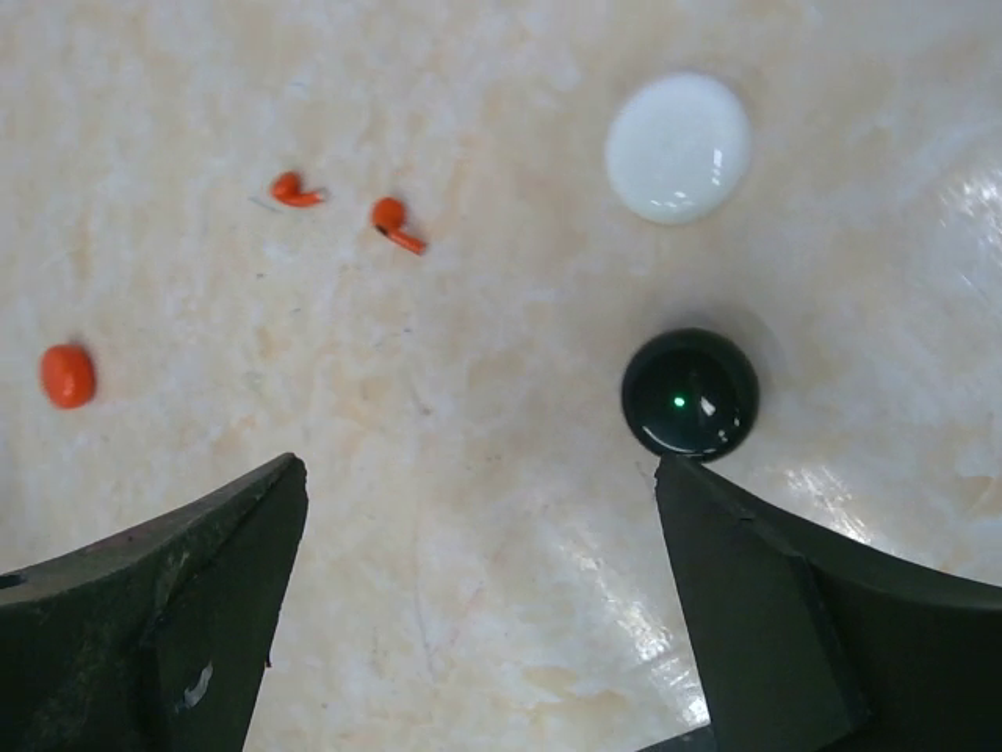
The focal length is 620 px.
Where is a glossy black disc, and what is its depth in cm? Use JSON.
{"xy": [691, 394], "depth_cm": 21.1}
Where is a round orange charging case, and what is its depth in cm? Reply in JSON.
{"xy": [68, 376], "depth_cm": 44.3}
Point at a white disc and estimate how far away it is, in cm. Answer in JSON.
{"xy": [680, 146], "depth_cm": 20.4}
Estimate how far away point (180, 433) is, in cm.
41.0
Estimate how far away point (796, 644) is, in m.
0.083
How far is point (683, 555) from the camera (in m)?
0.129
